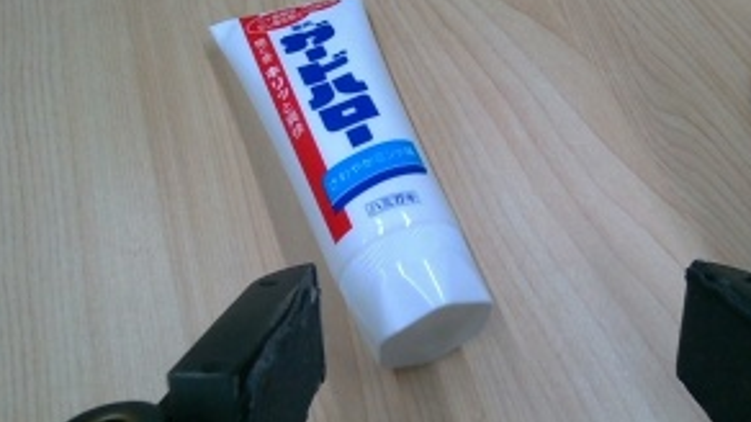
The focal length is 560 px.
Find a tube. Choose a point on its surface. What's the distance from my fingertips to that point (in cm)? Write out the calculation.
Where the fingertips would meet: at (498, 289), depth ~ 11.2 cm
Tube: at (353, 168), depth ~ 15.9 cm
Ahead = object depth - fingertip depth = 15.9 - 11.2 = 4.7 cm
Right of the fingertips ~ -3.7 cm
Down from the fingertips ~ -3.2 cm
Straight-line distance = sqrt(ahead**2 + right**2 + down**2) = sqrt(4.7**2 + (-3.7)**2 + (-3.2)**2) = 6.8 cm
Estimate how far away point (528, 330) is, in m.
0.180
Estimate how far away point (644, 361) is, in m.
0.179
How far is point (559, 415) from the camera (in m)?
0.169
